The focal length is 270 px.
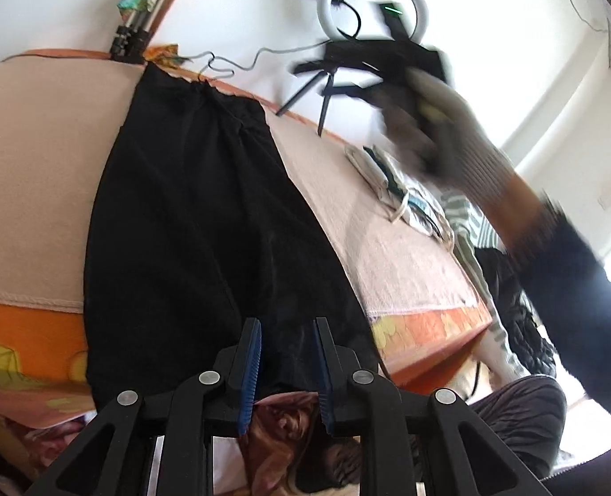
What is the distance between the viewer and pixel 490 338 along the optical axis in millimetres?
590

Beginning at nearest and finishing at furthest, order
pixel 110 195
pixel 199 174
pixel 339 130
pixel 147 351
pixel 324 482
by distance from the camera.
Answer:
pixel 147 351 → pixel 110 195 → pixel 199 174 → pixel 324 482 → pixel 339 130

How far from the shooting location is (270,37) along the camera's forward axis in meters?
0.499

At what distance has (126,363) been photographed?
0.343 ft

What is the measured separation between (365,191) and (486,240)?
3.044ft

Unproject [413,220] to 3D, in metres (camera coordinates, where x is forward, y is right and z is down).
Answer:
(0.567, 0.236, -0.060)

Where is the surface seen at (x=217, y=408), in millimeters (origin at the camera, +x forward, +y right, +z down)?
(65, -24, 45)

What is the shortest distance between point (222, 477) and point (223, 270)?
42.0 cm

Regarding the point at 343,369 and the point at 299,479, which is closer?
the point at 343,369

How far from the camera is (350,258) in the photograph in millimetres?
310

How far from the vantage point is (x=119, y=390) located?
0.309ft

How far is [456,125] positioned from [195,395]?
0.255m

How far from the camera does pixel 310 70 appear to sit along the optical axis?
263 millimetres

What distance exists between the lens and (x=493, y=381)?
56.2 centimetres

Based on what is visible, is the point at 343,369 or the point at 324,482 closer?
the point at 343,369

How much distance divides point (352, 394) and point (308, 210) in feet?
0.807

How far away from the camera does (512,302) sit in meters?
0.657

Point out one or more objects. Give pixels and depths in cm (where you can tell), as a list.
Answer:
- tripod (373, 10)
- long black garment (203, 227): 19.6 cm
- striped garment (469, 227): 80.7 cm
- beige cloth (16, 183)
- orange patterned sheet (3, 342)
